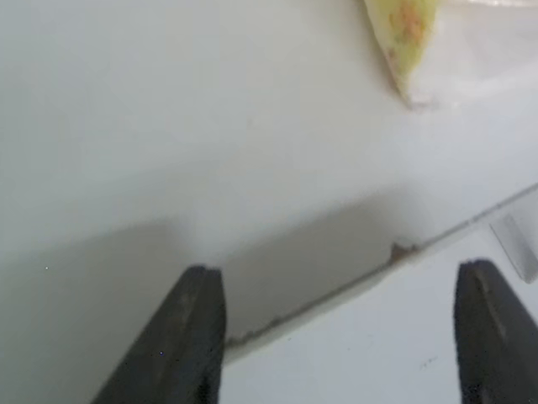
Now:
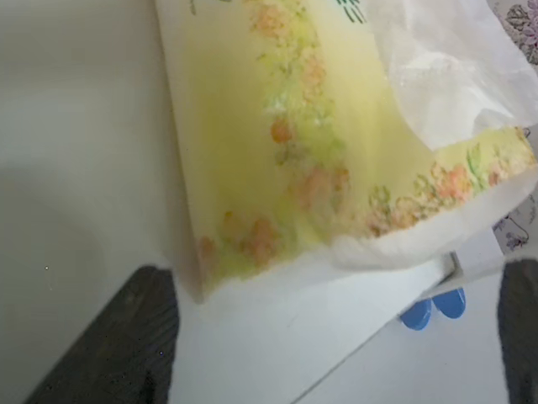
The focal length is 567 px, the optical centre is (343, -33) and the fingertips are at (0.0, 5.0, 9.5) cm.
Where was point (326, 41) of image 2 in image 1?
out of view
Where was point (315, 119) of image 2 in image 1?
out of view
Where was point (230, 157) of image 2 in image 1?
out of view
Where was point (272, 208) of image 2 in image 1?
out of view
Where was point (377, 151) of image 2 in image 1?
out of view
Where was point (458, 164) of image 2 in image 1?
out of view
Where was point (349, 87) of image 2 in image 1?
out of view
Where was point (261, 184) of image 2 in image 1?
out of view
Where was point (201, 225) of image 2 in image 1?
[383, 40]
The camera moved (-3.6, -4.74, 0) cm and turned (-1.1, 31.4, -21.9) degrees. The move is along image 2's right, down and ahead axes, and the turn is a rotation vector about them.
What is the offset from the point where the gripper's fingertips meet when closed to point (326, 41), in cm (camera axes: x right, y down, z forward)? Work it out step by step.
In image 1: out of view, so can't triangulate
Depth ≈ 12.5 cm
Right of the camera = (x - centre x) · depth / focal length = (326 - 343) · 12.5 / 567 = -0.4 cm
Down from the camera = (y - centre y) · depth / focal length = (41 - (-33)) · 12.5 / 567 = 1.6 cm
Offset = (right, down, depth) - fingertips = (-0.4, 1.6, 12.5) - (0.0, 5.0, 9.5) = (-0.4, -3.4, 3.0) cm
Between the fingers? no
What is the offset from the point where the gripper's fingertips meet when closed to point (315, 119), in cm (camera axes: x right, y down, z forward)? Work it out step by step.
In image 1: out of view, so can't triangulate
Depth ≈ 10.9 cm
Right of the camera ≈ -0.5 cm
Down from the camera ≈ 2.7 cm
Offset = (right, down, depth) - fingertips = (-0.5, 2.7, 10.9) - (0.0, 5.0, 9.5) = (-0.5, -2.3, 1.4) cm
Between the fingers? no
